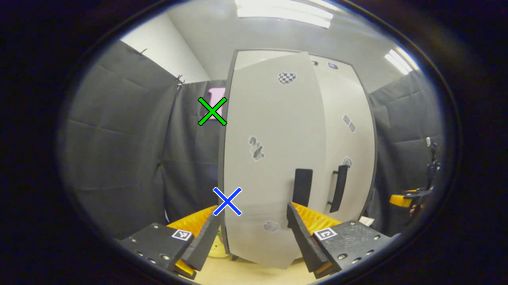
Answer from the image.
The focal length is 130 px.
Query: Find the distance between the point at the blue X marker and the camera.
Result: 31.8 cm.
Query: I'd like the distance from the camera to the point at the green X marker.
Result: 96.7 cm.
